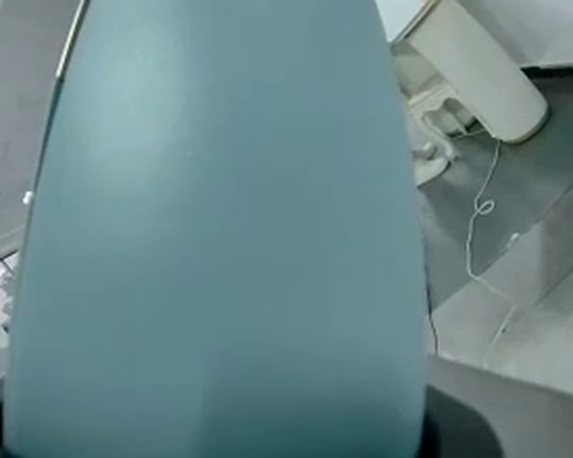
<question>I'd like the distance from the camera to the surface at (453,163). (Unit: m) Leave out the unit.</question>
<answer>1.99</answer>
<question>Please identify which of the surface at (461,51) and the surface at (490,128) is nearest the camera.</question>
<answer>surface at (461,51)</answer>
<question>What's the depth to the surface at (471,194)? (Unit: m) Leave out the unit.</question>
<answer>1.59</answer>
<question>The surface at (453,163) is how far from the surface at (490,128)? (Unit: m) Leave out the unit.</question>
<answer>0.42</answer>
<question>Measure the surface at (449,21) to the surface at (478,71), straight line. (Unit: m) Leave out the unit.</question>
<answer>0.28</answer>
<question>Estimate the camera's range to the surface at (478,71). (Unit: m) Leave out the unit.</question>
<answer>1.40</answer>
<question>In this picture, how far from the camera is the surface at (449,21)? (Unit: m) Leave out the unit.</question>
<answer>1.30</answer>
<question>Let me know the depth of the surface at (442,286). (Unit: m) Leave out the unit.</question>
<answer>1.33</answer>
